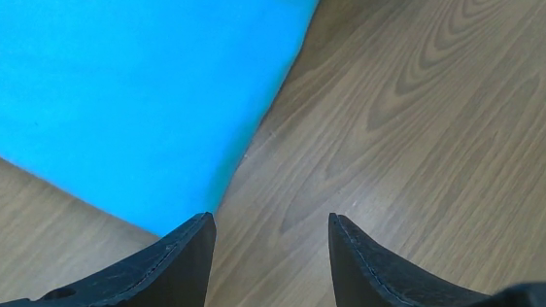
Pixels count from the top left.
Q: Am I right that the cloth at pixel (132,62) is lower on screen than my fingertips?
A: No.
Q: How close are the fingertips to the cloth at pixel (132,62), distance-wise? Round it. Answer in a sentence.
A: The cloth at pixel (132,62) is located 5 inches from the end effector's fingertips.
